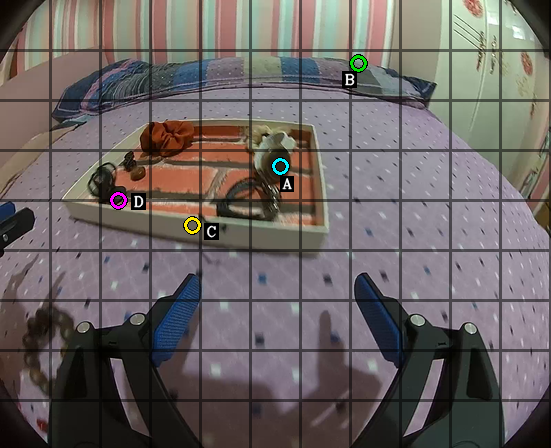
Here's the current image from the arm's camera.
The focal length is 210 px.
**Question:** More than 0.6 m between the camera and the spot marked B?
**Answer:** Yes

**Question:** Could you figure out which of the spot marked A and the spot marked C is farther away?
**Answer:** The spot marked A

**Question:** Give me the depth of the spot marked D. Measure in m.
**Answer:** 0.222 m

